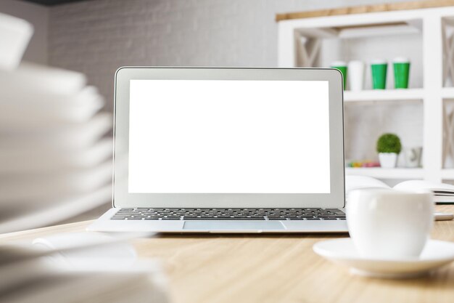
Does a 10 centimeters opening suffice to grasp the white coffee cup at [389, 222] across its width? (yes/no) Yes
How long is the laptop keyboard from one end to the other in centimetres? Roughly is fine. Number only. 30
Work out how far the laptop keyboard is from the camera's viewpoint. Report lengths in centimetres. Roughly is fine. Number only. 108
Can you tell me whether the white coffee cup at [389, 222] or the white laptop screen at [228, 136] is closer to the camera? white coffee cup
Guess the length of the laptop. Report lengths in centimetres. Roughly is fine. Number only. 31
